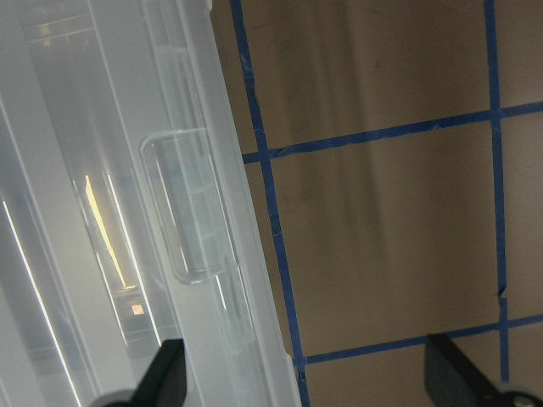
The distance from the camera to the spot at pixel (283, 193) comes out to 40.8 centimetres.
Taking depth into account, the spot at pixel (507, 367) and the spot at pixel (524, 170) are 23.7 centimetres apart.
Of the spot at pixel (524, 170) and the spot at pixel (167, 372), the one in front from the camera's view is the spot at pixel (167, 372).
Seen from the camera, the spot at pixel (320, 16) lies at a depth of 37.1 centimetres.
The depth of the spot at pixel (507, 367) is 46.7 centimetres.
